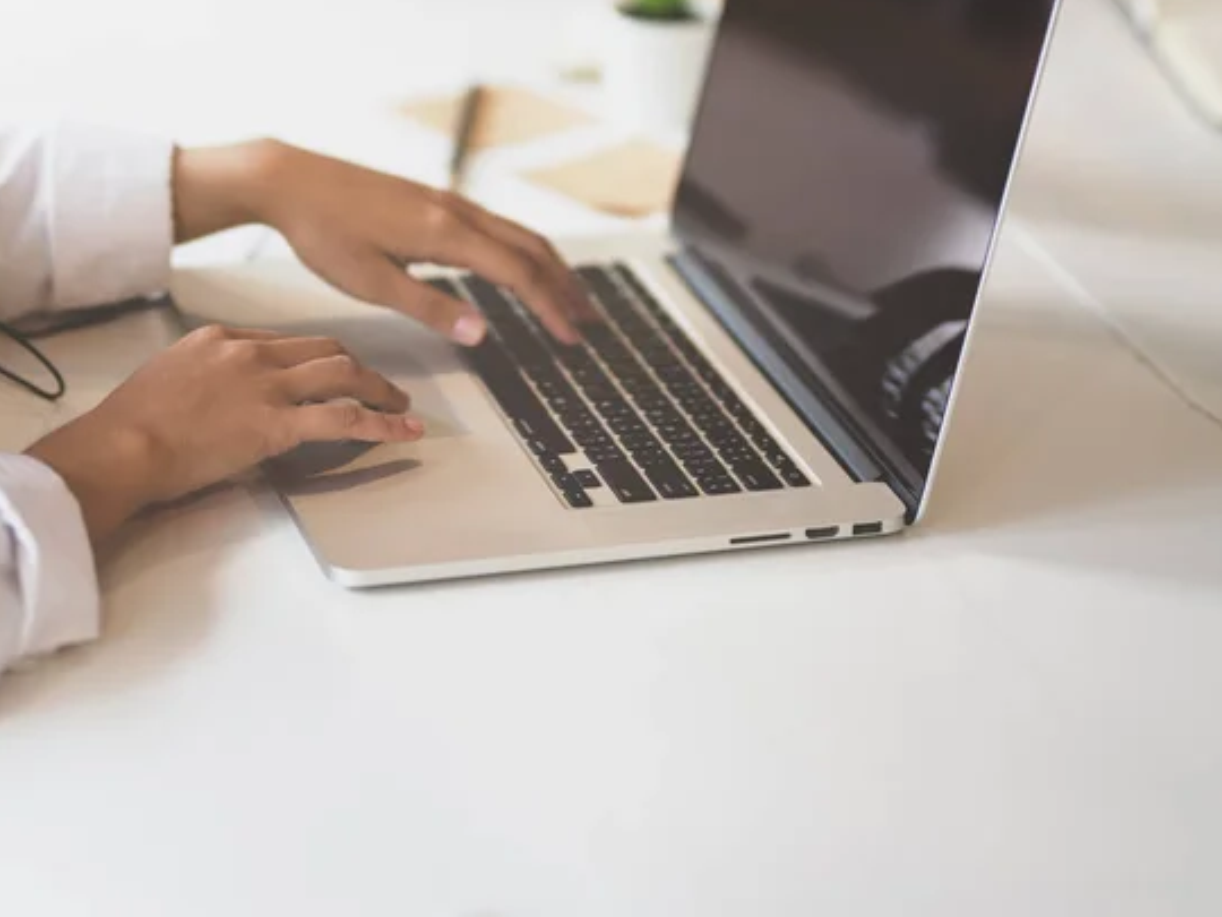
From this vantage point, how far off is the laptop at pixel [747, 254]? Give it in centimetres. The laptop at pixel [747, 254] sits about 151.8 centimetres away.
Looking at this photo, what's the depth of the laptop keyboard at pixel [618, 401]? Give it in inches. Roughly 56.1 inches.
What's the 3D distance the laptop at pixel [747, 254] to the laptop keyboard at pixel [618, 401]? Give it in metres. My estimate is 0.129 metres.
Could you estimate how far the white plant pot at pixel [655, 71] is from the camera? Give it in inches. Looks like 67.7 inches.
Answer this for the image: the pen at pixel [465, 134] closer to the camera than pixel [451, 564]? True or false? False
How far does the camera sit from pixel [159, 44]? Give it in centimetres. Somewhere near 181.2 centimetres.
